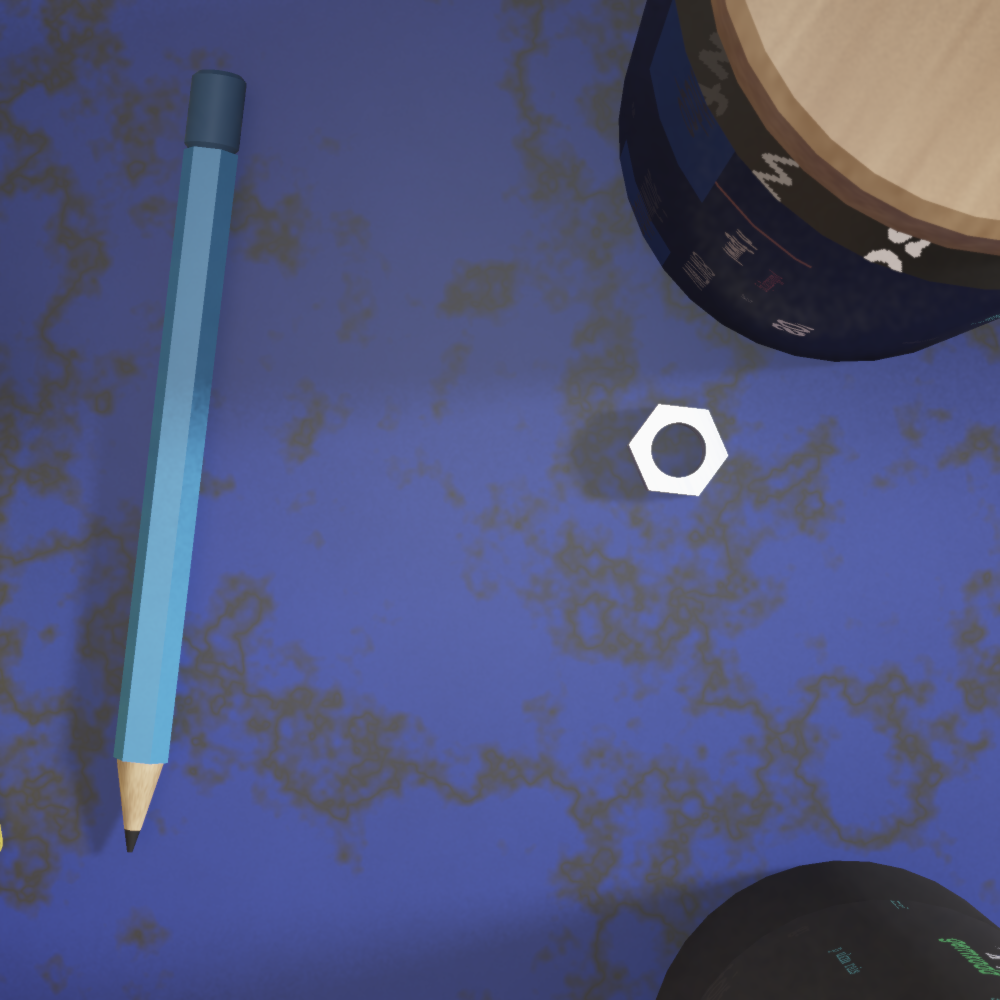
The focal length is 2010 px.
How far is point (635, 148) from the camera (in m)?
0.345
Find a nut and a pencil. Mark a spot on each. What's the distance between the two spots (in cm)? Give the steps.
Nut: pixel (705, 436), depth ≈ 37.4 cm
Pencil: pixel (177, 439), depth ≈ 37.3 cm
Gap in the image plane ≈ 9.8 cm
Depth gap = 37.4 - 37.3 = 0.1 cm
Total distance = √(gap in the image plane² + depth gap²) = √(9.8² + 0.1²) = 9.8 cm
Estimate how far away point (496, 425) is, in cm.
38.3
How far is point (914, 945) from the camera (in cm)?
30.5
